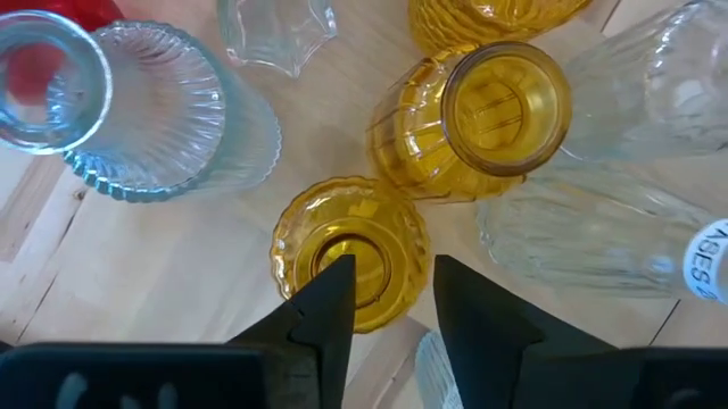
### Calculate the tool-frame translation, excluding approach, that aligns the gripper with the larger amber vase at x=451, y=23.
Right: 2.4 cm, up: 7.5 cm

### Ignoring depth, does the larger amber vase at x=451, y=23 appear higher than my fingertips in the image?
Yes

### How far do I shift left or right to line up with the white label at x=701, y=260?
Right: 8.0 cm

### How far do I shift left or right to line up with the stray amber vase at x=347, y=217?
Left: 1.6 cm

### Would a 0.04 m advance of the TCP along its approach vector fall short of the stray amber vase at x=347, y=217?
No

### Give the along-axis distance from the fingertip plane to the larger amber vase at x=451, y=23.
Roughly 6.8 cm

